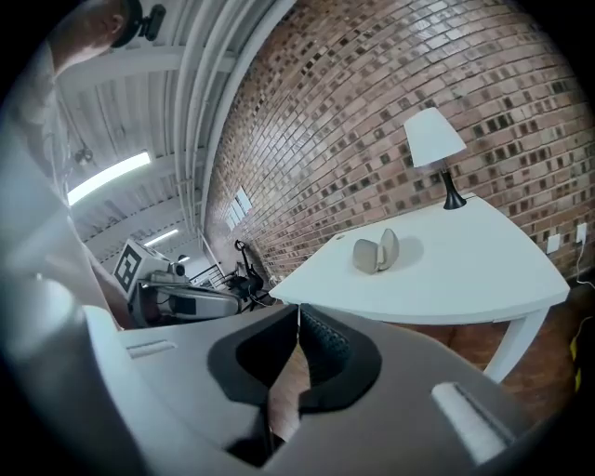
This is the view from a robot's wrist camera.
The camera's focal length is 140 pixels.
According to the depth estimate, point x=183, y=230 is 159 inches from the camera.
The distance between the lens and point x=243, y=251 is 80 inches.
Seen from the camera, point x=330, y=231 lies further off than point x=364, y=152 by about 15 inches.
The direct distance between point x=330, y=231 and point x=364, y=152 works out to 22 inches.
